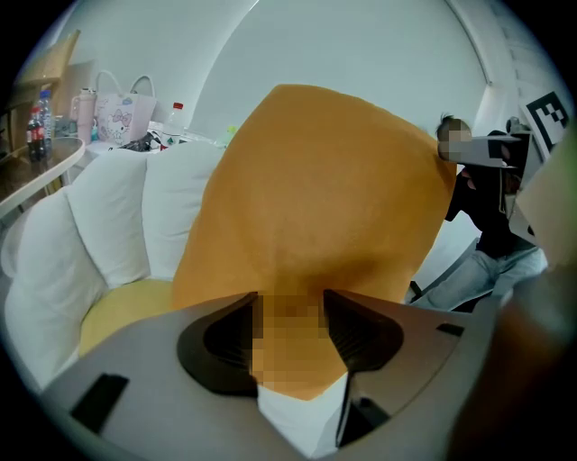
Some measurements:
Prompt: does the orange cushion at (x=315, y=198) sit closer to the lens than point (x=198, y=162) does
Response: Yep

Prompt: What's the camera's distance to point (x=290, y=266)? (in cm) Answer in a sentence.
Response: Point (x=290, y=266) has a depth from the camera of 9.7 cm.

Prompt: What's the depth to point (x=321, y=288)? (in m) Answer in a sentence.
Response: Along the camera's viewing axis, point (x=321, y=288) is 0.092 m out.

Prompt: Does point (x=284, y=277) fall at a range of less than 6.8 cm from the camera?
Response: Nope

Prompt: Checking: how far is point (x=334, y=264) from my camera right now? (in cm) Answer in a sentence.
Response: From the lens, point (x=334, y=264) is about 9.3 cm away.

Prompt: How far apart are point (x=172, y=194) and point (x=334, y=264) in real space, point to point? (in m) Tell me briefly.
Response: Straight-line distance, point (x=172, y=194) to point (x=334, y=264): 0.355 m.

